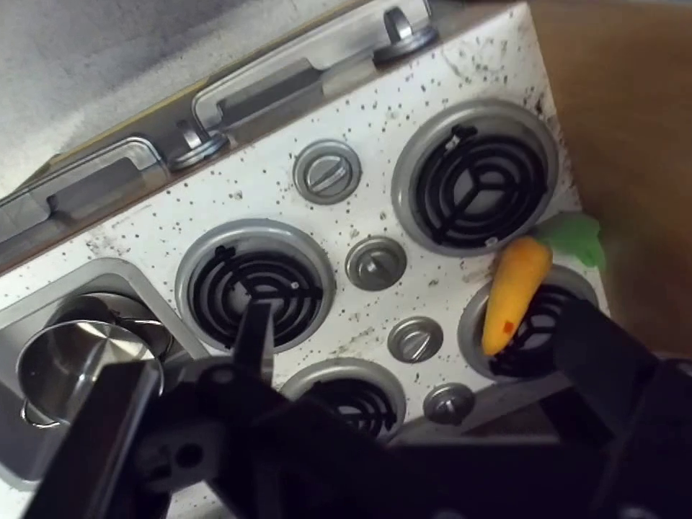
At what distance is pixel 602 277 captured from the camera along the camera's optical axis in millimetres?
501

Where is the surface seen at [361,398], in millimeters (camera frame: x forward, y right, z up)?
(511, 15, -134)

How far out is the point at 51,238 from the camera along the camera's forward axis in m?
0.43

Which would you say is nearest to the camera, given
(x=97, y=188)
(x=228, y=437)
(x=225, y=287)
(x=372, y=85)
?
(x=228, y=437)

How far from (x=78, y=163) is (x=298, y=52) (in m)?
0.23

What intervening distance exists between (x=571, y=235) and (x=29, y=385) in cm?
48.4

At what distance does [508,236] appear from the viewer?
0.45 meters

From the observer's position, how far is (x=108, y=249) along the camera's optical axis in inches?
16.24

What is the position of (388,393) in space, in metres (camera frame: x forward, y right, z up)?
(0.519, 0.042, -0.131)

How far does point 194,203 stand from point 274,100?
0.11 m

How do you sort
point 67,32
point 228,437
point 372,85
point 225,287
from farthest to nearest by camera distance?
1. point 67,32
2. point 225,287
3. point 372,85
4. point 228,437

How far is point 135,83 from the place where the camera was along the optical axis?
2.748 feet

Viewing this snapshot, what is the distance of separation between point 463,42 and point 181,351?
1.151 feet

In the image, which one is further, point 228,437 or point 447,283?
point 447,283

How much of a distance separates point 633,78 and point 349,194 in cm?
20.7

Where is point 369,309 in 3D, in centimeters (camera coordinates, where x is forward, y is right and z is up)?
(48.3, 2.1, -4.6)

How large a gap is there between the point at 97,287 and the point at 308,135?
22.5 cm

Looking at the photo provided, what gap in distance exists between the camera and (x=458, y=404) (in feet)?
1.80

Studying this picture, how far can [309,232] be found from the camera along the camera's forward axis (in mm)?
439

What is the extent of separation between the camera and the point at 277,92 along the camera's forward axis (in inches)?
17.86

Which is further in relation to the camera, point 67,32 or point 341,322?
point 67,32

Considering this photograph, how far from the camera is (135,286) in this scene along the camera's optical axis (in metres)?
0.43

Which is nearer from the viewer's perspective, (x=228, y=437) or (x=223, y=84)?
(x=228, y=437)
